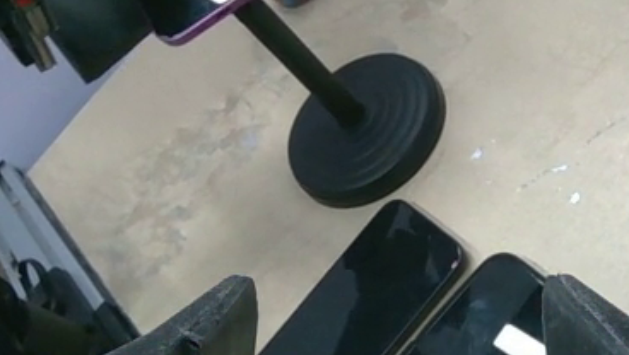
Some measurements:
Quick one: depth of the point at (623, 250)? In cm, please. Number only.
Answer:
34.9
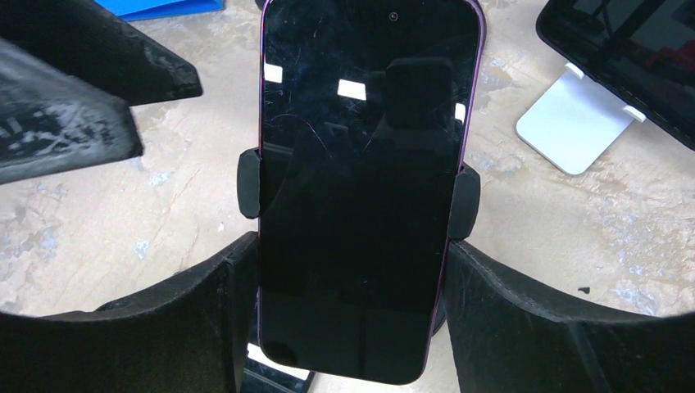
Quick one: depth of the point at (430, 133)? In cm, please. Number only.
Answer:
11.6
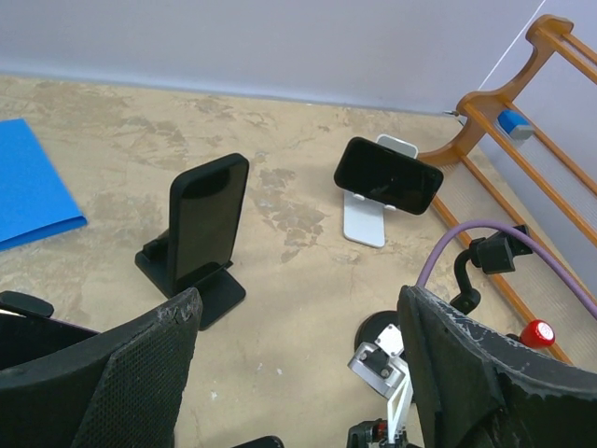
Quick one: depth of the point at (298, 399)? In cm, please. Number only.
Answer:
41.3
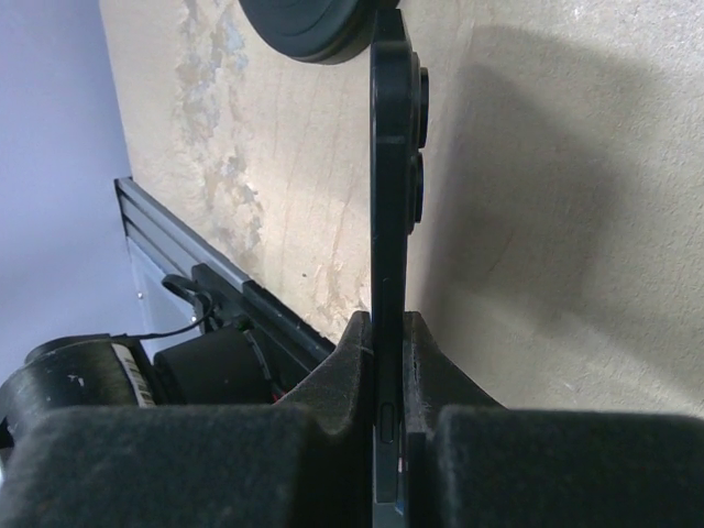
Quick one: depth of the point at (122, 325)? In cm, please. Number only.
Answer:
58.4
